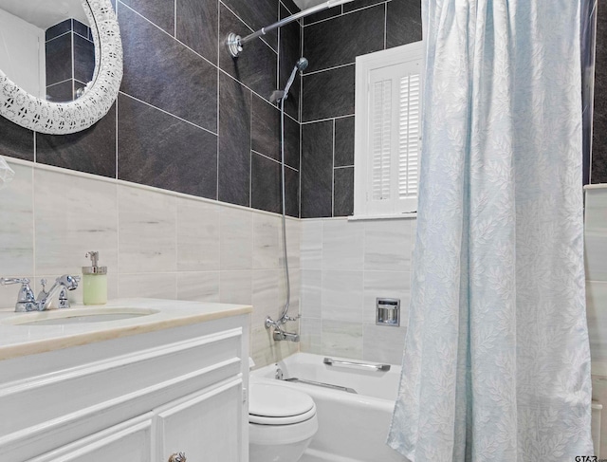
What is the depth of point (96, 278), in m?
1.185
